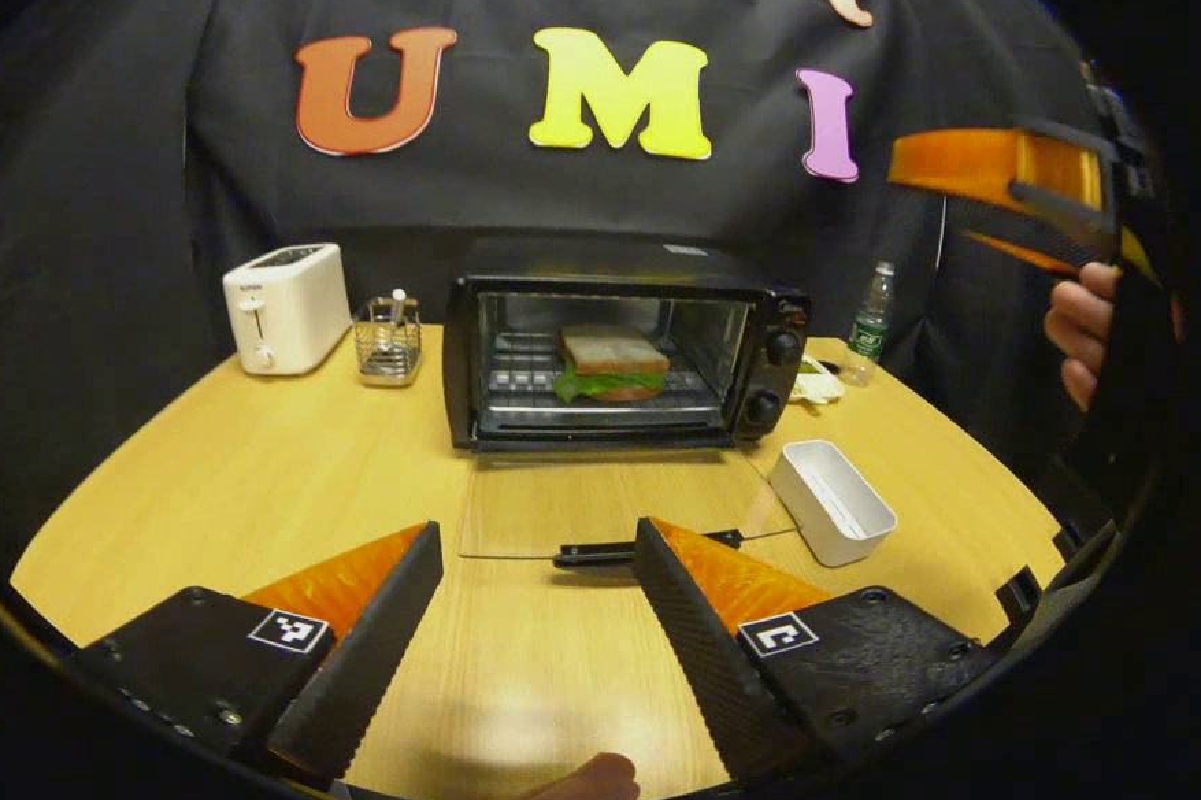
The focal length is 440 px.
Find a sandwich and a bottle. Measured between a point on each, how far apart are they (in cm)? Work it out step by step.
Sandwich: pixel (616, 369), depth: about 45.7 cm
Bottle: pixel (873, 314), depth: about 52.8 cm
Offset in the image plane: about 42.9 cm
Depth offset = 52.8 - 45.7 = 7.1 cm
Straight-line distance = sqrt(offset in the image plane^2 + depth offset^2) = sqrt(42.9^2 + 7.1^2) = 43.5 cm
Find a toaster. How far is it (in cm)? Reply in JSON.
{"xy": [288, 310], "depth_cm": 49.5}
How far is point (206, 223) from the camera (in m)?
0.677
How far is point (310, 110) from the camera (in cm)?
63.3
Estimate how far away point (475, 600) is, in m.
0.261
